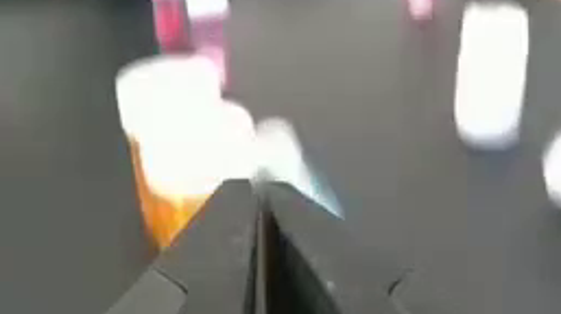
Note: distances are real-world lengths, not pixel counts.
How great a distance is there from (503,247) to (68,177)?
0.207 m

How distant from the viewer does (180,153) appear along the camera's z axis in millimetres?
270

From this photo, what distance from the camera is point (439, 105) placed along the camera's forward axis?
413mm

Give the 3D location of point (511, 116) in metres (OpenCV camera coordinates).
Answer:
(0.119, -0.022, 0.385)

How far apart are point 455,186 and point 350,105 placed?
0.278 ft

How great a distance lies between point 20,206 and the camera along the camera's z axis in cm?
33.6

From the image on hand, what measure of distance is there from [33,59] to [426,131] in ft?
0.874

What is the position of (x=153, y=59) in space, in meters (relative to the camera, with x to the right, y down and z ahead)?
(-0.086, -0.066, 0.469)

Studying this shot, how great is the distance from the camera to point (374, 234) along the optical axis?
325mm

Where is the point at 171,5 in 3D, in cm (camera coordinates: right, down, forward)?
(-7.8, -10.7, 48.7)

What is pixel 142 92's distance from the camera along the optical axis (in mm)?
292

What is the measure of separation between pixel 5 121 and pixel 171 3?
148mm

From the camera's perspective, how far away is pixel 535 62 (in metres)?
0.455

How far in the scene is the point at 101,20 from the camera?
526 mm

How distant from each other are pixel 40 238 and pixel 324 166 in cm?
14.2

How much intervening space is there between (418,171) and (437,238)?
0.047 m

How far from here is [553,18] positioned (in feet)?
1.665

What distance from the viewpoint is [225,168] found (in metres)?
0.272
